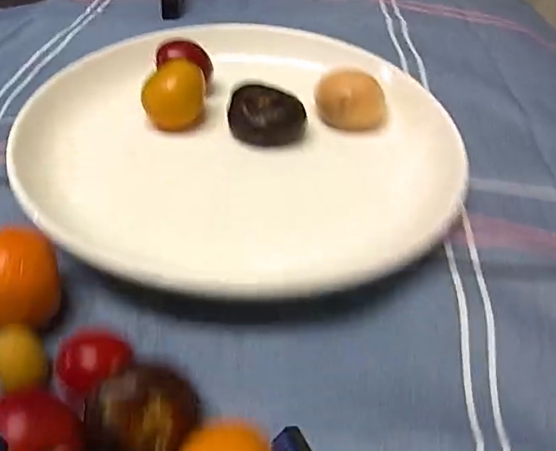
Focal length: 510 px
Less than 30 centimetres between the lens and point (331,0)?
no
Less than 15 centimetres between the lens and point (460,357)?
no
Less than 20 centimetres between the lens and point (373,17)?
no
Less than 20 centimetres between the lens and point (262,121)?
no
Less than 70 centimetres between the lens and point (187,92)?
yes
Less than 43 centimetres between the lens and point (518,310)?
yes
